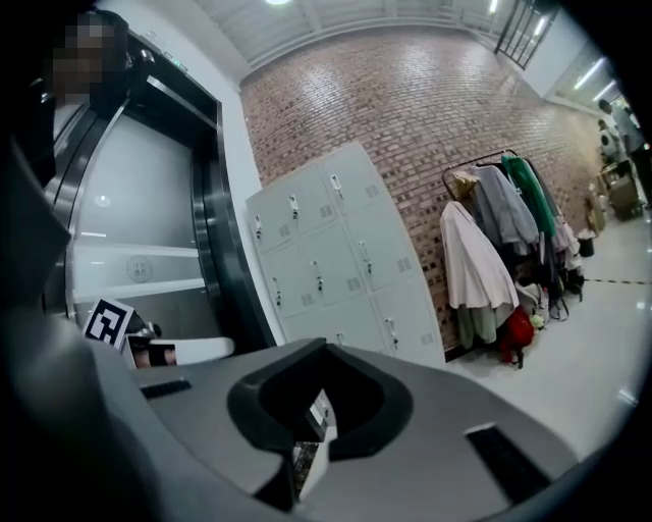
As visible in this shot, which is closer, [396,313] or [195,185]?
[396,313]

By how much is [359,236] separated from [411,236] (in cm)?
58.7

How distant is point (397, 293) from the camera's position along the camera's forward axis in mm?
768

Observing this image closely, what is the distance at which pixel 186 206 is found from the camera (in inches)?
30.66

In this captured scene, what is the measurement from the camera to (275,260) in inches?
37.28

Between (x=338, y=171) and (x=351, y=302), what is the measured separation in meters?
0.773

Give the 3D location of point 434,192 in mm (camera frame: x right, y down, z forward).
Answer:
(909, -562, 1079)

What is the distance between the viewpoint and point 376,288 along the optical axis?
79.5 cm

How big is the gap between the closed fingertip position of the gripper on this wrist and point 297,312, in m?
0.859

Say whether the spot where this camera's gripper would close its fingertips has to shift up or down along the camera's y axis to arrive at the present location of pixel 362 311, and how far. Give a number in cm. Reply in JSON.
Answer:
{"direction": "down", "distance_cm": 23.7}

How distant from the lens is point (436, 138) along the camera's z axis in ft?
3.446

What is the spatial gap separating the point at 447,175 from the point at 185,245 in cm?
202.1

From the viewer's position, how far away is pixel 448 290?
0.925m

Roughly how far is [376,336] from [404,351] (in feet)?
0.638

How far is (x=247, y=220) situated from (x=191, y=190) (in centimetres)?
48.4

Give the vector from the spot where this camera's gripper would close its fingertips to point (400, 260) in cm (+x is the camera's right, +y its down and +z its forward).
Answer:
(40.1, -4.4, 66.1)

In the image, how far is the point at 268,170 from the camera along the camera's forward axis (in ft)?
4.823

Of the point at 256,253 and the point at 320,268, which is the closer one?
the point at 320,268

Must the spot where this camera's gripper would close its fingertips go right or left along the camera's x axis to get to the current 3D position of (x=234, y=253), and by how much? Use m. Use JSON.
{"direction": "left", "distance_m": 0.525}

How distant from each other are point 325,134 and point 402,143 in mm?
769

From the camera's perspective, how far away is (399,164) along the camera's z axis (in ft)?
3.769

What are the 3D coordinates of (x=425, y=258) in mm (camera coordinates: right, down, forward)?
(786, -3, 1102)

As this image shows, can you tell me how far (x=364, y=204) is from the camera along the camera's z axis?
0.820 metres

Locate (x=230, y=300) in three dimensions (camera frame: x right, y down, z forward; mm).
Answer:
(-574, 248, 818)
